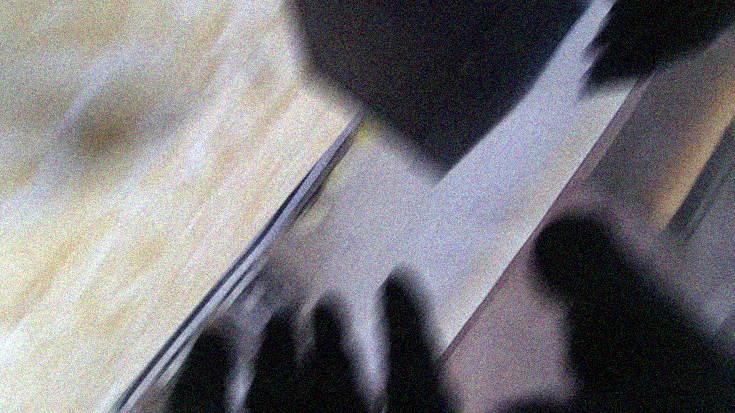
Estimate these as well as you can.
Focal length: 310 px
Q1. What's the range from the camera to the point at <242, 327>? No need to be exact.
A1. 49 cm

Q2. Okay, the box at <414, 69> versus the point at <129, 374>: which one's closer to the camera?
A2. the box at <414, 69>

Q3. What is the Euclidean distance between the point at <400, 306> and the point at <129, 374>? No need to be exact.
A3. 48 cm

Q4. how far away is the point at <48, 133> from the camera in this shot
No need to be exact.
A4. 14 cm

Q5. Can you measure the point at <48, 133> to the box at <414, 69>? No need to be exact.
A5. 19 cm

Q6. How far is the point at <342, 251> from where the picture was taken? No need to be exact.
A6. 48 cm

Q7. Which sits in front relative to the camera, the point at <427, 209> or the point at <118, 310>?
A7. the point at <118, 310>

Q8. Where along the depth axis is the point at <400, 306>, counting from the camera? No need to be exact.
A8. 12 cm

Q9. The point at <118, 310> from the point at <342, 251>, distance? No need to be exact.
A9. 28 cm

